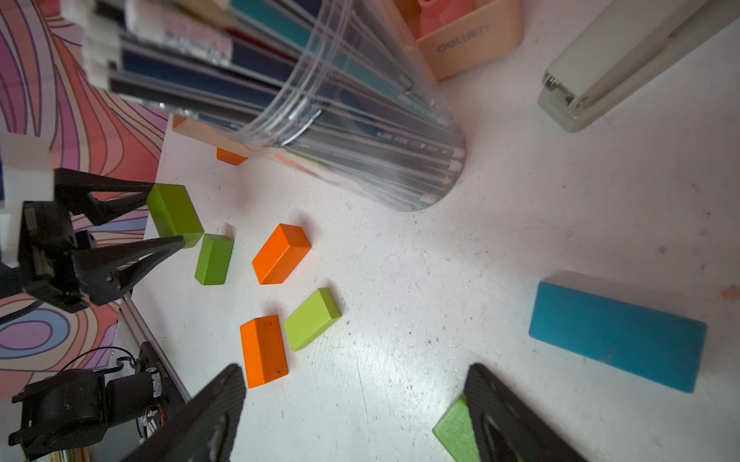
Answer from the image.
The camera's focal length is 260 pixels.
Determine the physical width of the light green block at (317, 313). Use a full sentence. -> A gripper closing on the light green block at (317, 313) needs an opening of about 33 millimetres.
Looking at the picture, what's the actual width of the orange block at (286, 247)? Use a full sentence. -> To grasp the orange block at (286, 247), the gripper must open about 38 millimetres.
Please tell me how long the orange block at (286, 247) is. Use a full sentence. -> At its longest, the orange block at (286, 247) measures roughly 68 millimetres.
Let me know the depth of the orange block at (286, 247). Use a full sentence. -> In this image, the depth of the orange block at (286, 247) is roughly 254 millimetres.
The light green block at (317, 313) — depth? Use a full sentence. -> The light green block at (317, 313) has a depth from the camera of 240 millimetres.
